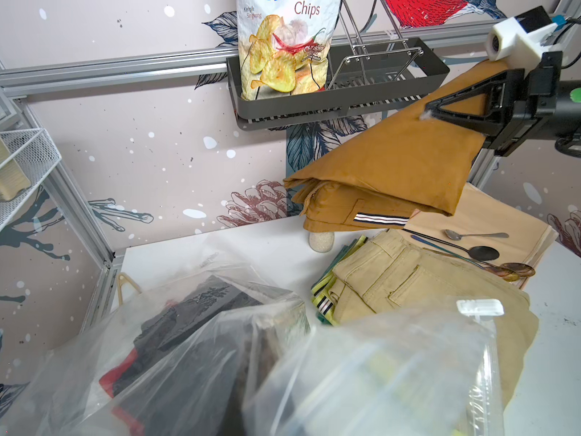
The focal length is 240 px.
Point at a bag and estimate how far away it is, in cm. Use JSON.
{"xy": [284, 31], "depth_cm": 36.6}
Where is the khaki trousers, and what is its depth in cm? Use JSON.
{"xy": [393, 274], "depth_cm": 47.0}
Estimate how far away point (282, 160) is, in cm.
68.9
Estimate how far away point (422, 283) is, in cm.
45.8
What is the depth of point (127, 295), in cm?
58.4
